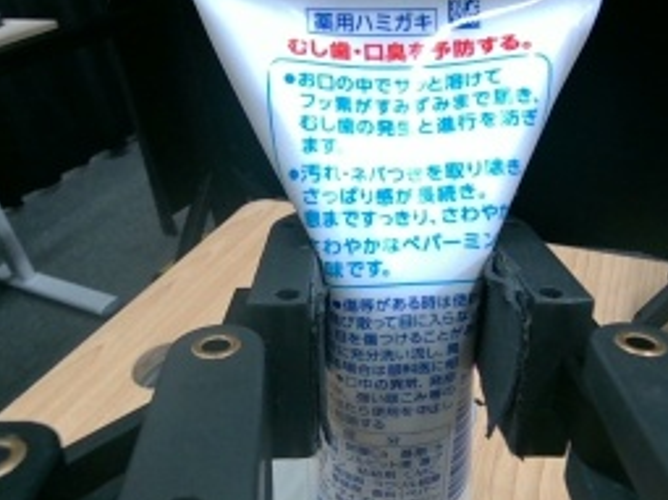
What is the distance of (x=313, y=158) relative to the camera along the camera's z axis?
0.09 meters

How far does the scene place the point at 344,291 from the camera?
9.4 centimetres

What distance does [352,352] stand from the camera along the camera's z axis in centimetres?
9.7

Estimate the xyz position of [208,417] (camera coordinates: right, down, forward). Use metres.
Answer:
(-0.014, 0.018, 0.062)

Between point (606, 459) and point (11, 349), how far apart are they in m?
1.64

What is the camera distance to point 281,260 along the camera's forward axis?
92mm

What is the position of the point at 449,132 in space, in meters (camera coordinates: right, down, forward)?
(0.018, -0.018, 0.087)

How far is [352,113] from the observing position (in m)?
0.09

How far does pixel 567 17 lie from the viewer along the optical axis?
84mm

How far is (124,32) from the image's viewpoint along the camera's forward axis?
1.21m

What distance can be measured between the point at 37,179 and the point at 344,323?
2.51 metres

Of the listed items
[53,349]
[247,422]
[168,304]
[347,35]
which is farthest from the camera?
[53,349]

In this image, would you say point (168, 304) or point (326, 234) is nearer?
point (326, 234)

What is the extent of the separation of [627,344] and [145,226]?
2.04 metres

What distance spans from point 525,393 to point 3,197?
247.0cm

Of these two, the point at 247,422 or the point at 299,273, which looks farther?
the point at 299,273

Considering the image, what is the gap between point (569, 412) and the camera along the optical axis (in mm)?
80

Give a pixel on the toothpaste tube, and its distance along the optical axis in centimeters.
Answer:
(396, 158), 8.8 centimeters
